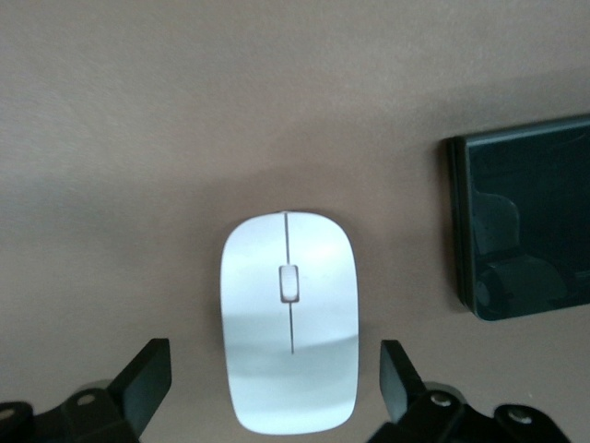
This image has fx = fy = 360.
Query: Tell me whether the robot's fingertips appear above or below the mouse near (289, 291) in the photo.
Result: Below.
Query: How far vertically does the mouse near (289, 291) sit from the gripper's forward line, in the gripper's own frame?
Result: Up: 39 mm.
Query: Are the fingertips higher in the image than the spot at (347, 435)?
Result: Yes.
